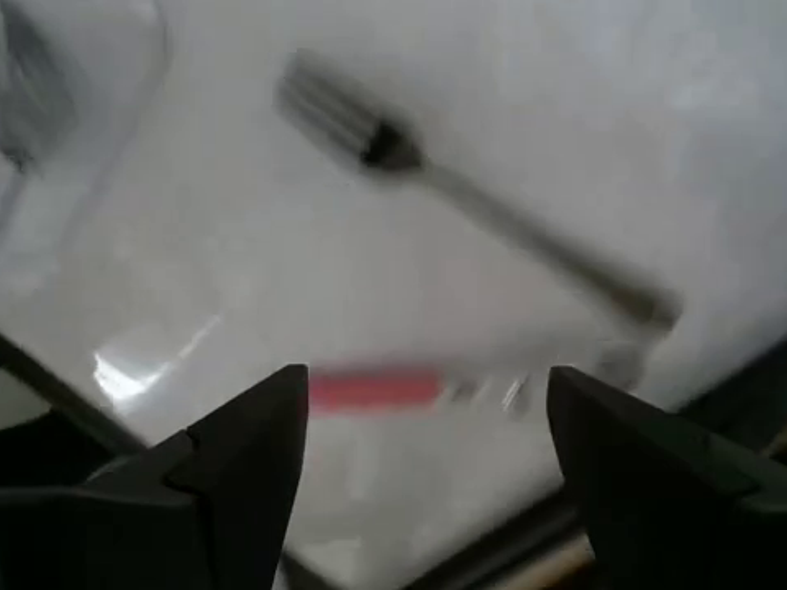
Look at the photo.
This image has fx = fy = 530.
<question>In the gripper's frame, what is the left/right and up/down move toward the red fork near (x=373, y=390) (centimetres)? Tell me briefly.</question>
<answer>It's 1.5 centimetres left and 8.0 centimetres down.</answer>
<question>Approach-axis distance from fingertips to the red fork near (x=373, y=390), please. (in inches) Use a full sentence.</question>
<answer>Along where the gripper points, the separation between its tips and the red fork near (x=373, y=390) is 5.3 inches.</answer>
